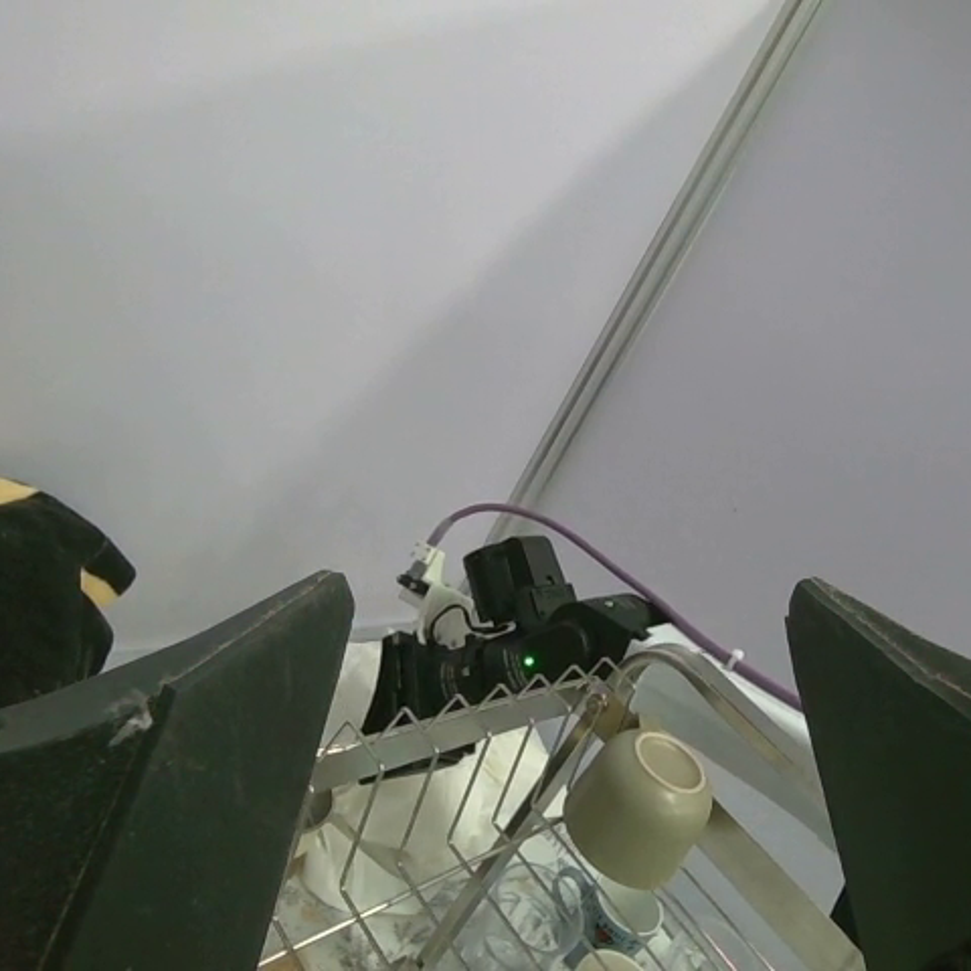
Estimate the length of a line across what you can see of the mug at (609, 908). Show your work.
True size ≈ 8.1 cm
Opposite edges: (573, 915), (658, 900)
Size in the image = √((658 − 573)² + (915 − 900)²) = 86 px
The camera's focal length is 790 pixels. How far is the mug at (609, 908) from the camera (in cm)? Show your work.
Distance from the camera = focal length × true size / size in the image = 790 × 8.1 / 86 = 74.4 cm
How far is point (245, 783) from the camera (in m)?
0.11
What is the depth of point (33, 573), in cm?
50.5
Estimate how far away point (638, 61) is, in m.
0.77
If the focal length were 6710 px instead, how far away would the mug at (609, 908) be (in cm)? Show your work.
Distance from the camera = focal length × true size / size in the image = 6710 × 8.1 / 86 = 632.0 cm
